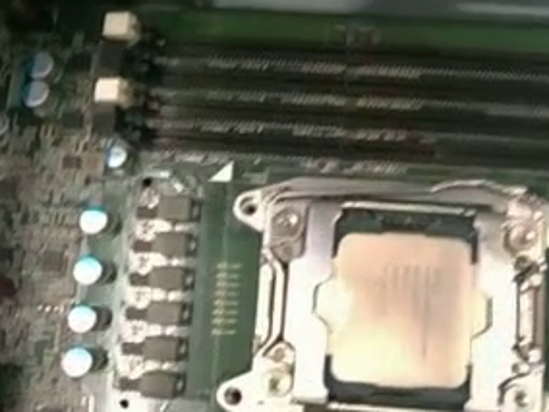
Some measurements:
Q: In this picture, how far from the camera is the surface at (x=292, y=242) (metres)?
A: 0.231
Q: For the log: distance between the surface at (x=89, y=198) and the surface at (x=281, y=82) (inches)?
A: 2.7
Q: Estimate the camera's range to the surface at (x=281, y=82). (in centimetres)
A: 24.1
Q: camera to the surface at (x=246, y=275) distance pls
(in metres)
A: 0.234
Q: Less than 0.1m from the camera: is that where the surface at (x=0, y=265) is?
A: No.
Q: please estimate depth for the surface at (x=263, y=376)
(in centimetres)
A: 22.3
